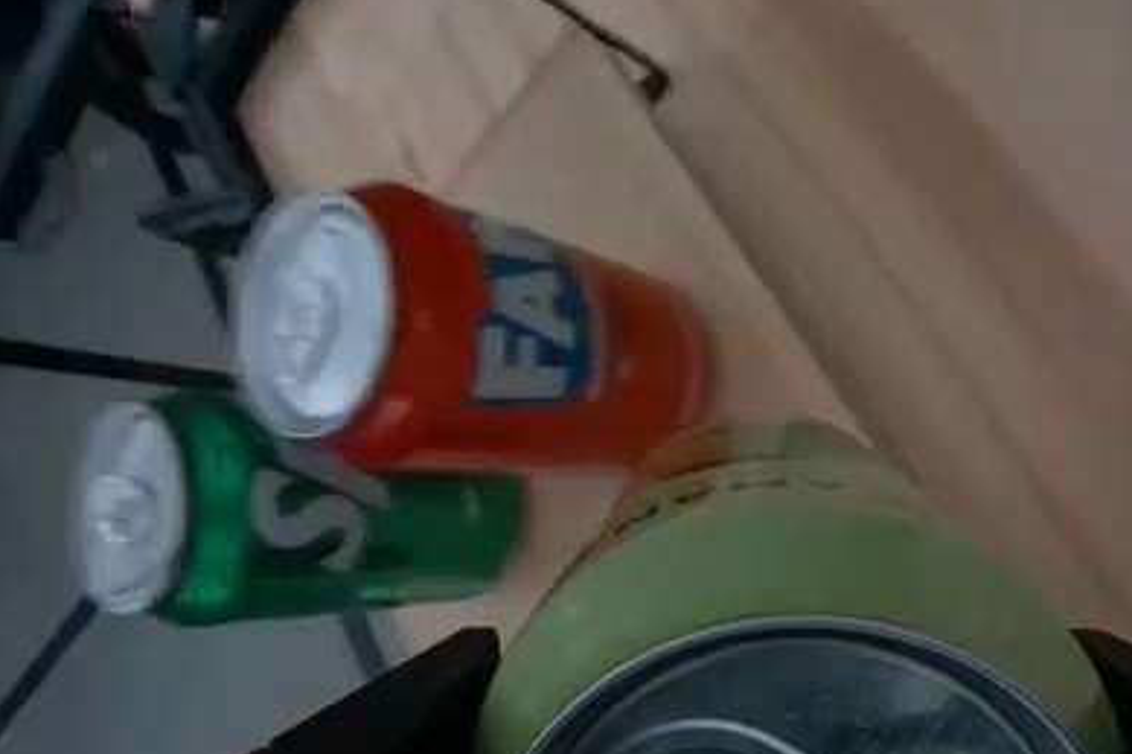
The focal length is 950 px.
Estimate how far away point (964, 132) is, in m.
0.293
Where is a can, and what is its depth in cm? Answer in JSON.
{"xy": [449, 344], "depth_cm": 19.8}
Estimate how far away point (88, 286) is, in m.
2.401
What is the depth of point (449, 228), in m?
0.203
